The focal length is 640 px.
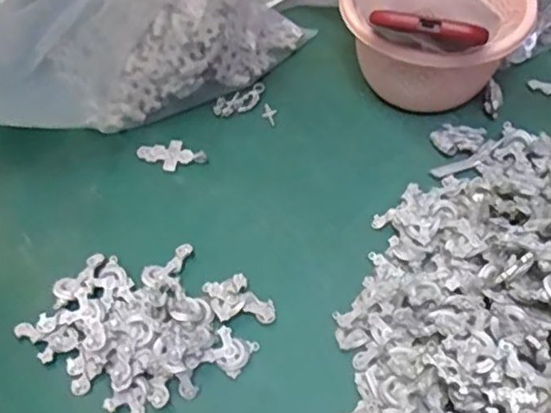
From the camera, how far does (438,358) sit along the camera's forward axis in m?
0.38

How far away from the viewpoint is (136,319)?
1.344ft

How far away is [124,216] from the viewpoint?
19.64 inches

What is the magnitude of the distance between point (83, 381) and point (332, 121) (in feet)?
0.95

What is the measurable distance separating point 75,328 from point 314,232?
18.6 centimetres

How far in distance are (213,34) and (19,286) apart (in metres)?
0.26

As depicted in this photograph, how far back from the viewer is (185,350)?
40.6 cm

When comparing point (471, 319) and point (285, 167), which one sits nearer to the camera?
point (471, 319)

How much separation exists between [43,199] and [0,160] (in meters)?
0.06

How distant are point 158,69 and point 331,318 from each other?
0.27 m

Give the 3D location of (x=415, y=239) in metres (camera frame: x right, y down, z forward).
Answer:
(0.101, 0.024, 0.463)

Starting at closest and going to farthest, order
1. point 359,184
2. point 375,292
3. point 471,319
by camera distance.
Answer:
point 471,319
point 375,292
point 359,184

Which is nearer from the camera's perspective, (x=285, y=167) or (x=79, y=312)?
(x=79, y=312)

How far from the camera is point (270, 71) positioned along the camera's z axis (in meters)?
0.59

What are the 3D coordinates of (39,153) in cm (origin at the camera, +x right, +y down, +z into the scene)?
(-19.8, -4.5, 54.1)

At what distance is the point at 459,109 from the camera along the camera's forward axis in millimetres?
557

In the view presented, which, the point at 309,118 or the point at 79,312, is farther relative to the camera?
the point at 309,118

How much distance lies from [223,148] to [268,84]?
83 mm

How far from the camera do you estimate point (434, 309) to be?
40.6 cm

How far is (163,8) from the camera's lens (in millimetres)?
551

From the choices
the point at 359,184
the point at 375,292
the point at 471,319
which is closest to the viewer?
the point at 471,319

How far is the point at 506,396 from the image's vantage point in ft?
1.15

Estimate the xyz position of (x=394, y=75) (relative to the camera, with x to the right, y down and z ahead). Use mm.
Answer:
(94, -102, 508)
